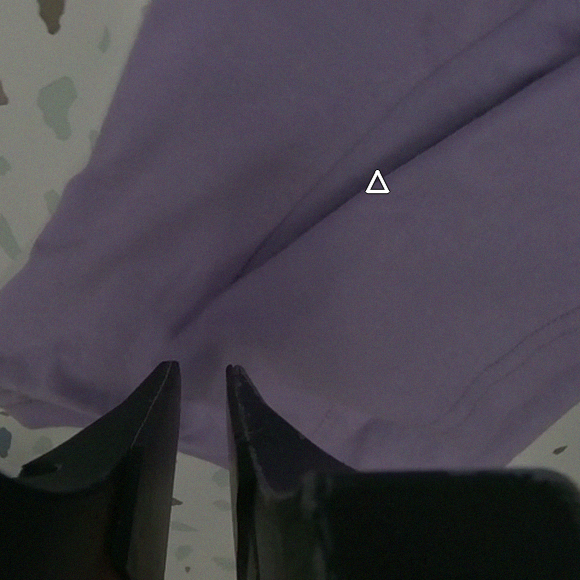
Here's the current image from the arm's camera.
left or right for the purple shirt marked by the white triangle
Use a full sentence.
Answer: Aligning the TCP with the purple shirt marked by the white triangle requires a shift to the right.
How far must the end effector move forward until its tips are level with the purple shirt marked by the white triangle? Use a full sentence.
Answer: To be level with the purple shirt marked by the white triangle, the gripper must still advance 2.6 in.
